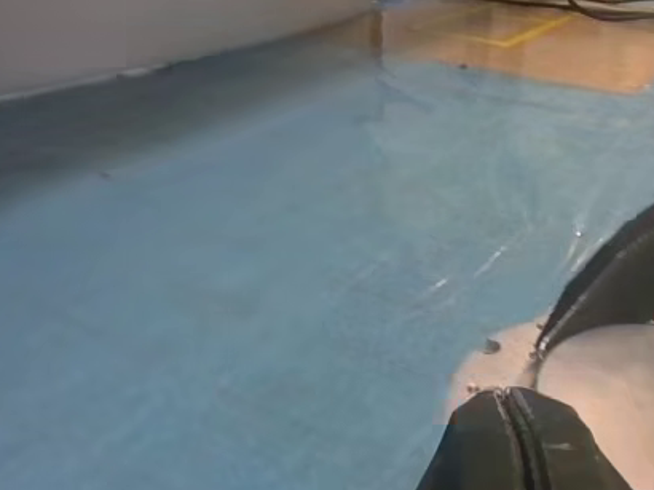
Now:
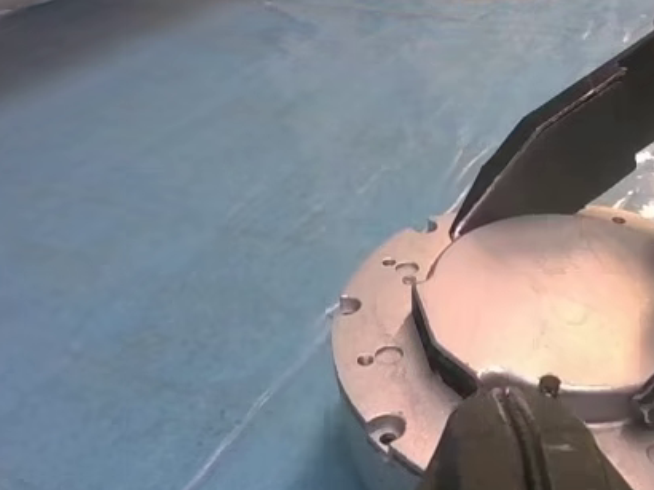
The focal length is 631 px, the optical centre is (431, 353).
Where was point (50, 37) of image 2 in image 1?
[195, 93]
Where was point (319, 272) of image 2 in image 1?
[448, 341]
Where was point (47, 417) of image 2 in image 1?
[206, 447]
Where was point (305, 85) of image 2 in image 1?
[427, 160]
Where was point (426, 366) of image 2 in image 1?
hidden
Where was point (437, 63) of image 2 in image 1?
[550, 151]
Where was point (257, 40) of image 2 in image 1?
[381, 113]
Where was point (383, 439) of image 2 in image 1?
out of view
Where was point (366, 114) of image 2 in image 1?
[484, 194]
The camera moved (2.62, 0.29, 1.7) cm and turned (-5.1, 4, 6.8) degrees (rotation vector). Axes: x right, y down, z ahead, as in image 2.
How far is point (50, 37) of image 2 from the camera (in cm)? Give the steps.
In image 1: (195, 93)
Lens distortion: too large to triangulate
Depth by eye ≈ 43.6 cm
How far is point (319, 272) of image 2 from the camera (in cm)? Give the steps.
In image 1: (448, 341)
Lens distortion: small
Without the rotation = (448, 341) rotated by (5.1, -4, -6.8) degrees = (399, 285)
Parallax in x = 399 − 319 = 80 px
Pixels from centre = 399 − 431 = -32 px
Depth = (focal length × move right − pixels from centre × move ahead) / parallax = (631 × 2.62 − (-32) × 1.7) / 80 = (1653.22 − (-54.4)) / 80 = 1707.62 / 80 = 21.3 cm
